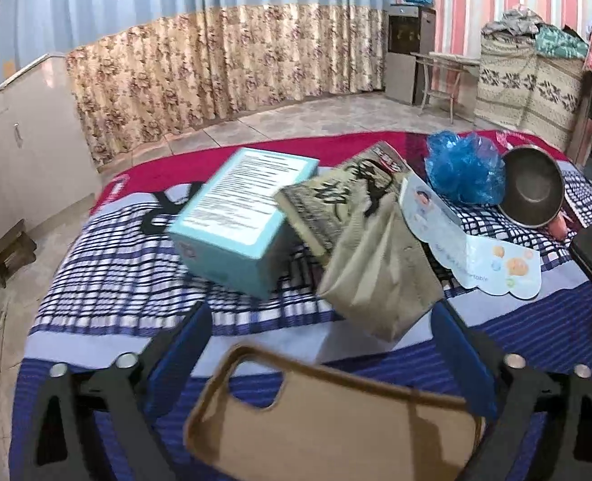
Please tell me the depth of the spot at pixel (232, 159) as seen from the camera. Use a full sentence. The camera is separated from the spot at pixel (232, 159) by 21.6 centimetres.
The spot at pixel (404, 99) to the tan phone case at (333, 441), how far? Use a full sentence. The spot at pixel (404, 99) and the tan phone case at (333, 441) sit about 279.1 centimetres from each other.
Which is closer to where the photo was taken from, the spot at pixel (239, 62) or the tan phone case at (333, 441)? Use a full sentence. Between the spot at pixel (239, 62) and the tan phone case at (333, 441), the one more in the foreground is the tan phone case at (333, 441).
